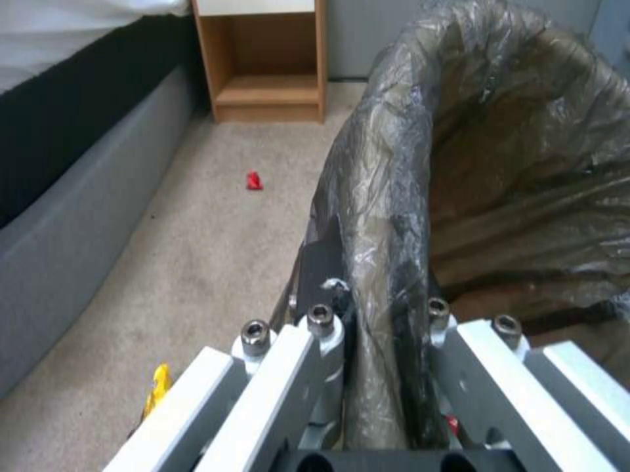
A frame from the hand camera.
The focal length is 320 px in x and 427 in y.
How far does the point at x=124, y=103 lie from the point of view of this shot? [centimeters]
73.3 centimeters.
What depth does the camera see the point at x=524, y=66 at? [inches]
6.1 inches.
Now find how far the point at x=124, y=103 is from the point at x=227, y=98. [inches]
16.8 inches.
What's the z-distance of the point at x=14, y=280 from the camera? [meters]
0.501 meters.
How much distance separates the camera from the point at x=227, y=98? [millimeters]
1116 millimeters.
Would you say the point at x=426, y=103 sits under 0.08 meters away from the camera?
No.
